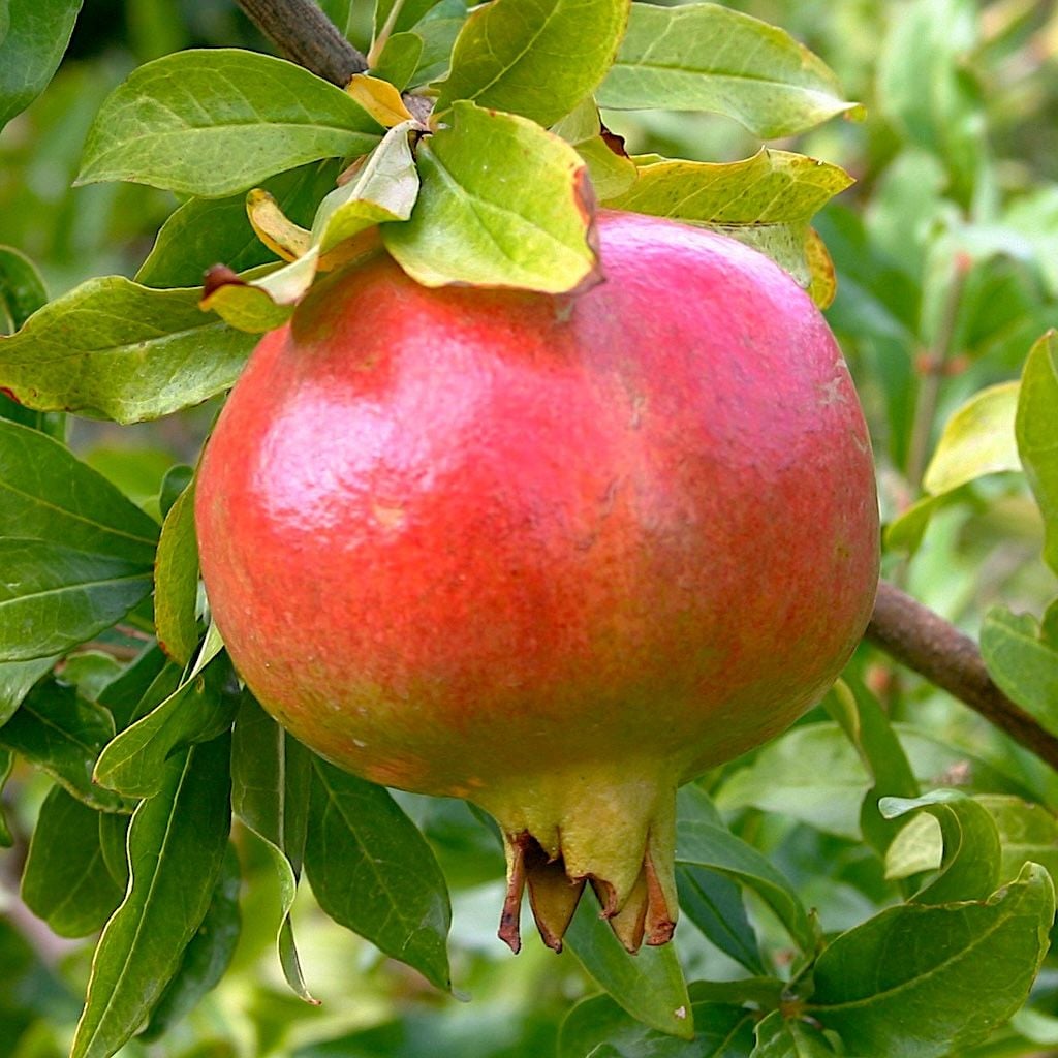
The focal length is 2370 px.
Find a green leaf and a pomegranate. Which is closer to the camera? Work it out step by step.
Green leaf: at (221, 124), depth ~ 34.6 cm
Pomegranate: at (545, 546), depth ~ 29.9 cm
Compare the depths: 29.9 < 34.6
Answer: pomegranate
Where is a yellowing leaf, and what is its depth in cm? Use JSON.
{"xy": [975, 440], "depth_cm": 45.5}
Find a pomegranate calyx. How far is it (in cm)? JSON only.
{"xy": [590, 851], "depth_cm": 32.2}
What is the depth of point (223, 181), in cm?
34.5
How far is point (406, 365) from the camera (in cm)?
30.8
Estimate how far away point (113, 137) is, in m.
0.343
